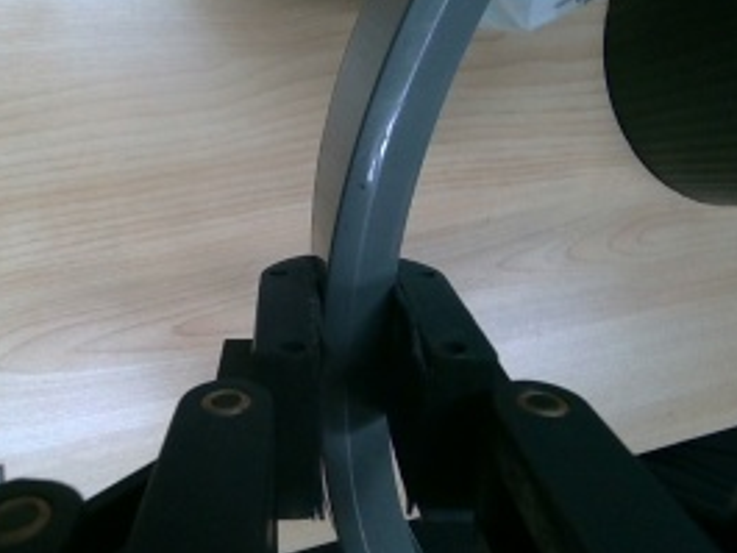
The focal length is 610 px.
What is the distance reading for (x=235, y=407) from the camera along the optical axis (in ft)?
0.23

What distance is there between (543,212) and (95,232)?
0.25 m

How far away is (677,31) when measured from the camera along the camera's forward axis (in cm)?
32.6

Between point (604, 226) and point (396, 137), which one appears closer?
point (396, 137)

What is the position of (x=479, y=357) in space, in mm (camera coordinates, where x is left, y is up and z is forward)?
(-14, -10, 79)

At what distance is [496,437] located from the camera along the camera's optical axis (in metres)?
0.07

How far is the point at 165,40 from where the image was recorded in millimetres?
286

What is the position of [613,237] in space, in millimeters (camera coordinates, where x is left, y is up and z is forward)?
(-147, 24, 390)

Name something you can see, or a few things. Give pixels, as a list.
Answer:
- grey ring (365,220)

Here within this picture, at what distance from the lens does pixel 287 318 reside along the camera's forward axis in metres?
0.09

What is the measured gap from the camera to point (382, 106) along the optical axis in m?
0.08

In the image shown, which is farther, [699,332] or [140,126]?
[699,332]

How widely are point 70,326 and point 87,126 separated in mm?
99

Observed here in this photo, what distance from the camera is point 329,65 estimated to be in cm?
31.6

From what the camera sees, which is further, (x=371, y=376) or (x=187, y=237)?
(x=187, y=237)

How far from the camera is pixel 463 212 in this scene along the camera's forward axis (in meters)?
0.35

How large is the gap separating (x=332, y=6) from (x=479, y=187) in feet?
0.42

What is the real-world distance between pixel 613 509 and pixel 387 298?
0.150 feet
